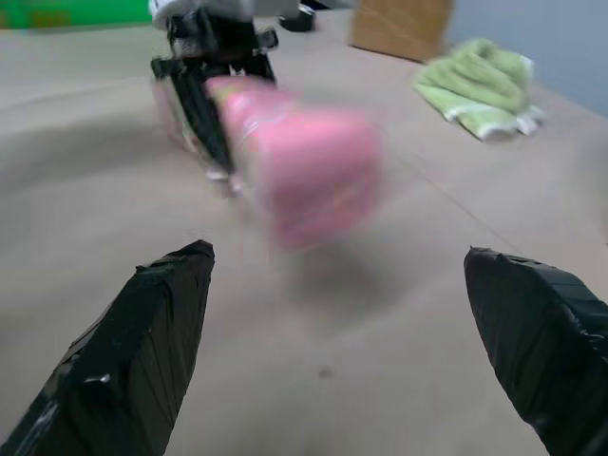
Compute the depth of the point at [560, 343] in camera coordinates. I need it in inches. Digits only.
2.5
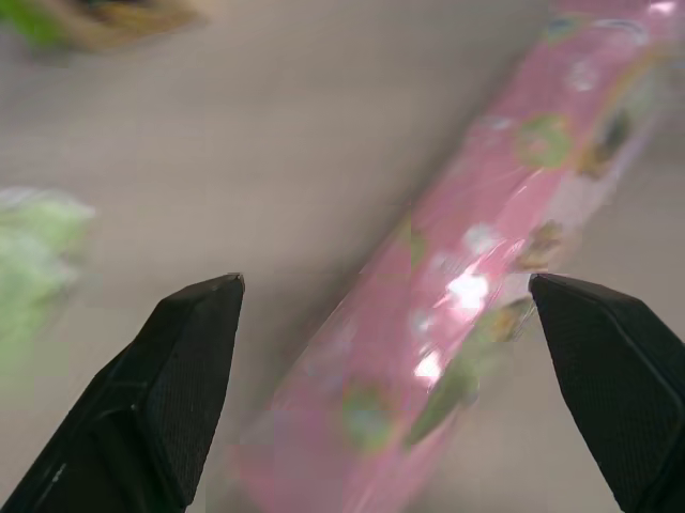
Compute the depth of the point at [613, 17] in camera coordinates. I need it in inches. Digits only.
6.2
